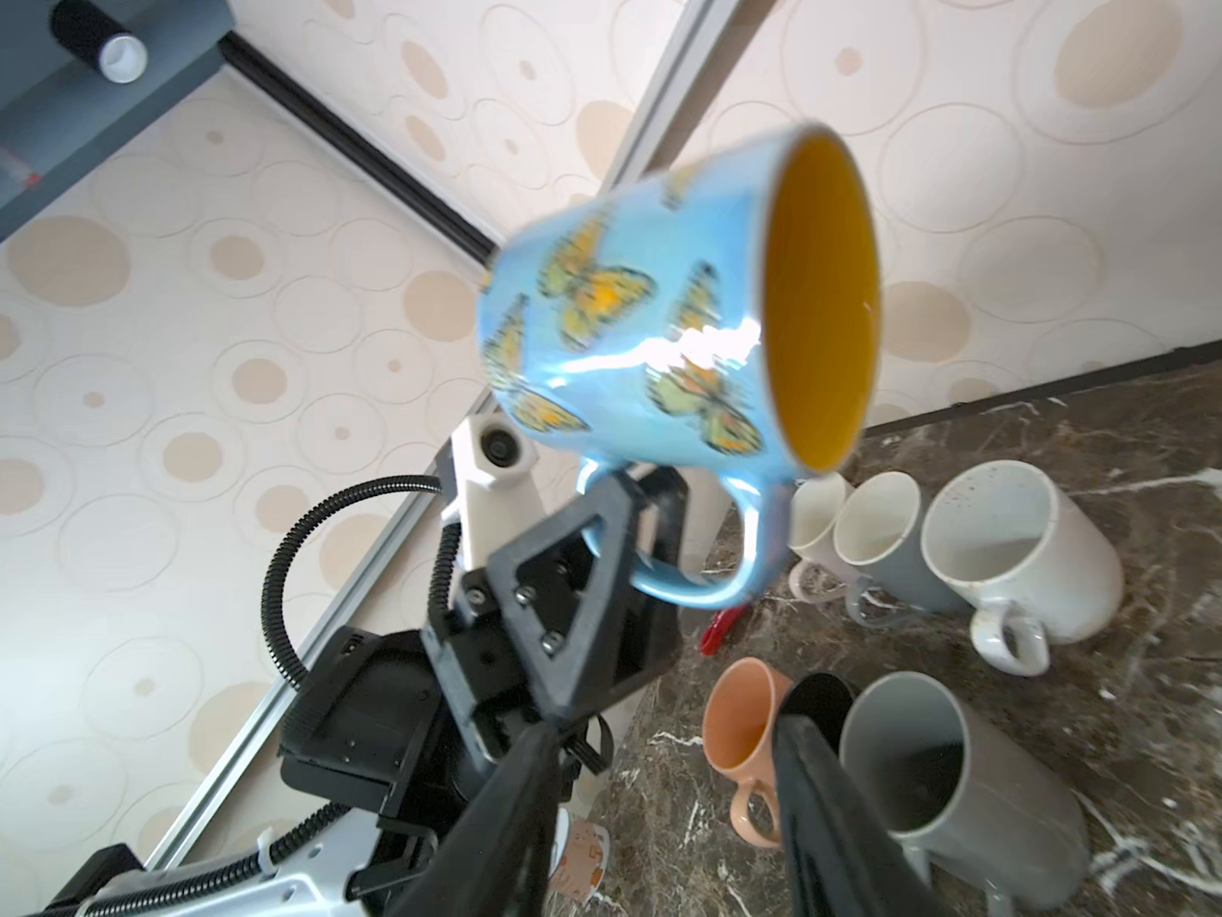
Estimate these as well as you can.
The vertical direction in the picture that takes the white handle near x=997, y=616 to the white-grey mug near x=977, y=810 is down.
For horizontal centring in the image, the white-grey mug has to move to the left.
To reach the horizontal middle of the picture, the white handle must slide left.
